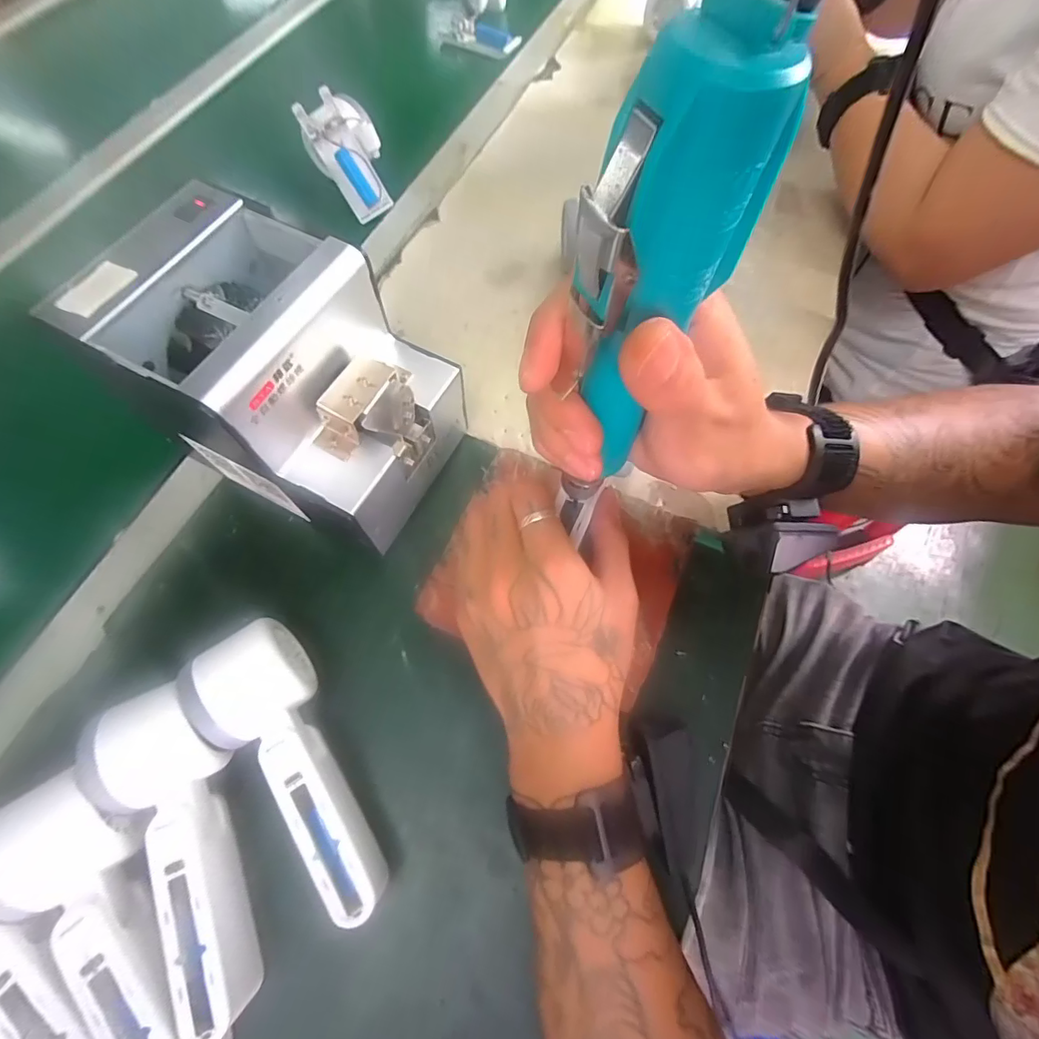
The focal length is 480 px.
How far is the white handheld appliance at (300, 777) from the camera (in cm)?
27.3
